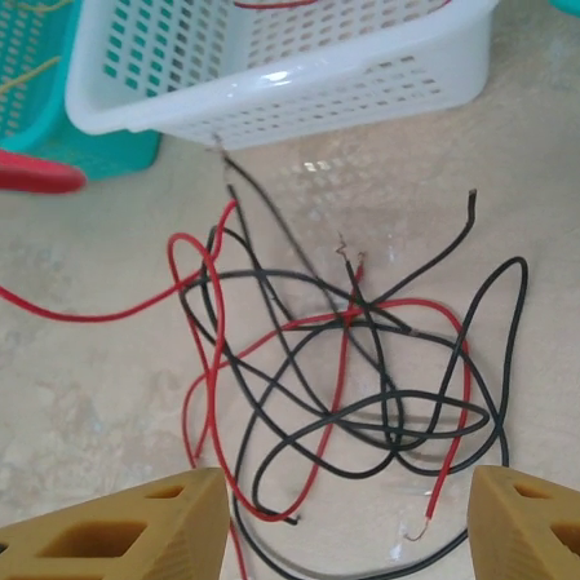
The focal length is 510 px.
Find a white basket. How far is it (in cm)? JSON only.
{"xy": [284, 79], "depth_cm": 22.3}
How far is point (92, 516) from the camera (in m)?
0.073
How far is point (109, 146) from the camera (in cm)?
37.2
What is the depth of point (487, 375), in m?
0.259
